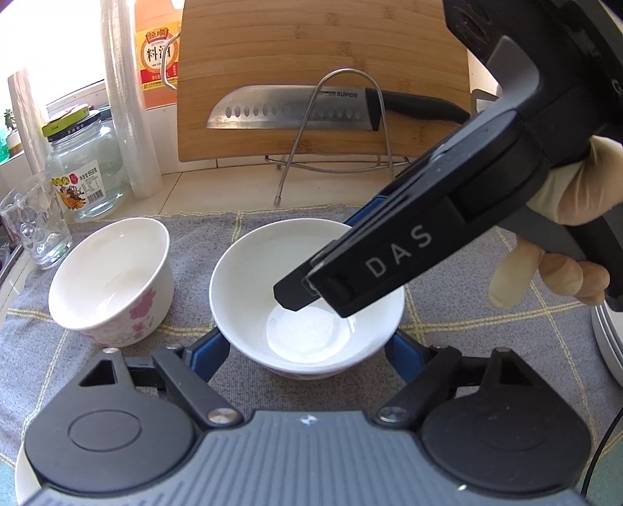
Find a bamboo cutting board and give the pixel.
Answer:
(319, 74)

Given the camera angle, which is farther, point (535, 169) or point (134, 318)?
point (134, 318)

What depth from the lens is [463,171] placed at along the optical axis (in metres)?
0.06

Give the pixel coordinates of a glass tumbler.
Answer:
(33,226)

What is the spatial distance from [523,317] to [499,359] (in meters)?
0.18

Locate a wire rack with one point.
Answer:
(342, 129)

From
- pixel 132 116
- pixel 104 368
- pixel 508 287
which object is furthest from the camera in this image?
pixel 132 116

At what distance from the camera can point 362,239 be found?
0.254 feet

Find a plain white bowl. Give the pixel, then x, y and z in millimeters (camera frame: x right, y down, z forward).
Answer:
[253, 285], at (-34, 16, 180)

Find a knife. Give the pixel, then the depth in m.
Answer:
(311, 109), 0.278 m

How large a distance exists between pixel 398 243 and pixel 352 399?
131mm

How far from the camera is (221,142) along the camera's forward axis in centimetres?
28.8

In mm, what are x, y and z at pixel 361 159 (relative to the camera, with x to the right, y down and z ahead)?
(79, -149, 402)

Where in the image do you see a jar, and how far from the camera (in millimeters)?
[83, 167], 263 millimeters

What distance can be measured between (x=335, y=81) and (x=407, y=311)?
0.791 ft

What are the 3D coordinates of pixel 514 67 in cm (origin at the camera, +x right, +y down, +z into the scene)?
(8.3, -7.8, 7.4)

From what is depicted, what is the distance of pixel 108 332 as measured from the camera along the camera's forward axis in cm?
14.9

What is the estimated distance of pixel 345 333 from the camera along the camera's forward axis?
6.66 inches

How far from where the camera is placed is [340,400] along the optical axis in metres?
0.17

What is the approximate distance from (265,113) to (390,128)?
0.14 meters

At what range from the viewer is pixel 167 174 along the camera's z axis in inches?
15.57

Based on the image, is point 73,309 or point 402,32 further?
point 402,32

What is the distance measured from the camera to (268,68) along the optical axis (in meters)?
0.26
